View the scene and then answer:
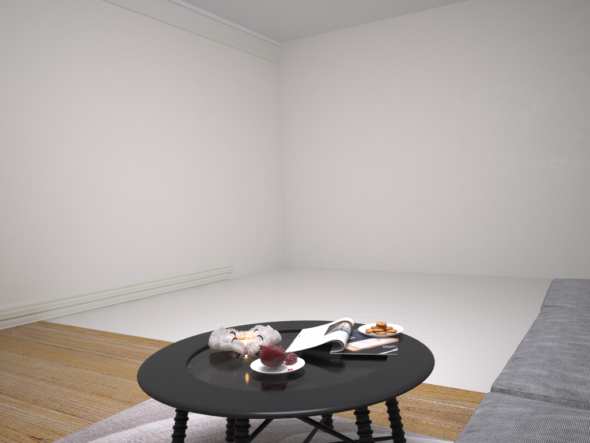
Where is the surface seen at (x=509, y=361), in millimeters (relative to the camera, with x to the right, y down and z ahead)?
(607, 437, 1595)

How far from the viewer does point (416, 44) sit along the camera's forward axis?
6292 millimetres

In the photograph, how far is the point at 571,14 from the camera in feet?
17.7

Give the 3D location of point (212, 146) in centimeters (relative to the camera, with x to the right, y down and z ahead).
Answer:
(-124, -91, 615)

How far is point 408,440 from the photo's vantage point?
1956 mm

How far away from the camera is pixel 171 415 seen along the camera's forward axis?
2266mm

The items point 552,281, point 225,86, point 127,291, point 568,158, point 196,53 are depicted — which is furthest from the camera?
point 225,86

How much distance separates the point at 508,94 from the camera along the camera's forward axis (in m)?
5.77

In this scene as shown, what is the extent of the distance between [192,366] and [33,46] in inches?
151

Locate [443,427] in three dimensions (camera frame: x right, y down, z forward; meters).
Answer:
(0.53, 0.84, 2.08)

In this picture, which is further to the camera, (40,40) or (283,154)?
(283,154)

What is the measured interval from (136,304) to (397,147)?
11.9ft

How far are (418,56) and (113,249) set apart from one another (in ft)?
13.7

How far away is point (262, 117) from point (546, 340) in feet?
19.0

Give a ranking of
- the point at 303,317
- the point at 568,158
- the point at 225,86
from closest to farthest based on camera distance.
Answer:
1. the point at 303,317
2. the point at 568,158
3. the point at 225,86

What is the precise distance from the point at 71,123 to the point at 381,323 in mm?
3842

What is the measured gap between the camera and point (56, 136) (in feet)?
14.6

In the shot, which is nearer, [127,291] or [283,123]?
[127,291]

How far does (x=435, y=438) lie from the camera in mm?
1970

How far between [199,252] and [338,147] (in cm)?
237

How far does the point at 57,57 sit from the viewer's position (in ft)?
14.7

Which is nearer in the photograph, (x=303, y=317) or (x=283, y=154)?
(x=303, y=317)

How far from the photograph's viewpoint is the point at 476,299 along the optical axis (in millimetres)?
4675
